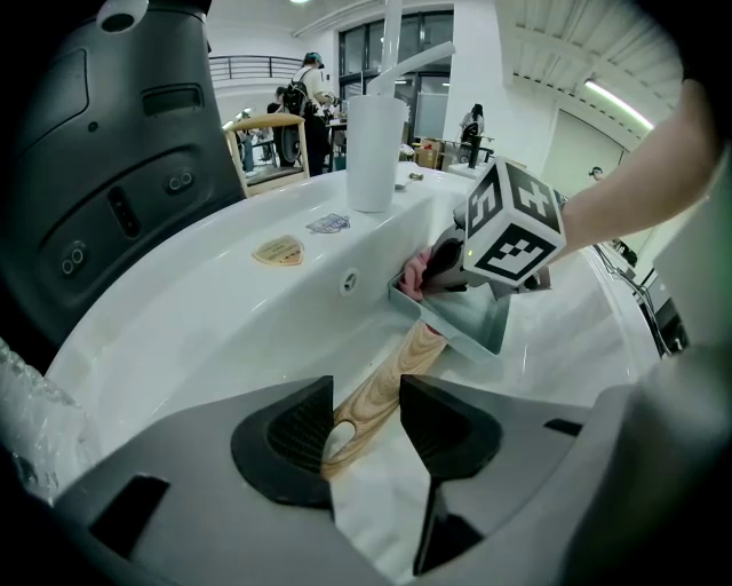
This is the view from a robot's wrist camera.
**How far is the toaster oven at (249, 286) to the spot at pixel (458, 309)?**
There isn't a toaster oven in this view.

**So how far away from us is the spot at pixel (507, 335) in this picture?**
Around 22.0 centimeters

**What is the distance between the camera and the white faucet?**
Around 13.5 centimeters

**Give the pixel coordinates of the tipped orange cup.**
This image doesn't seem to have a tipped orange cup in it.

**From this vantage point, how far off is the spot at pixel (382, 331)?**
Around 21.9 centimeters

